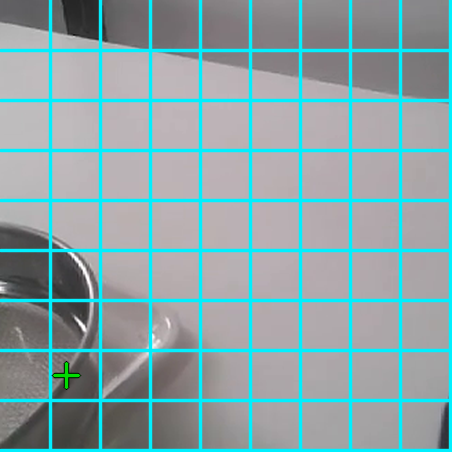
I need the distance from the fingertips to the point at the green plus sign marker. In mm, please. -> roughly 155 millimetres
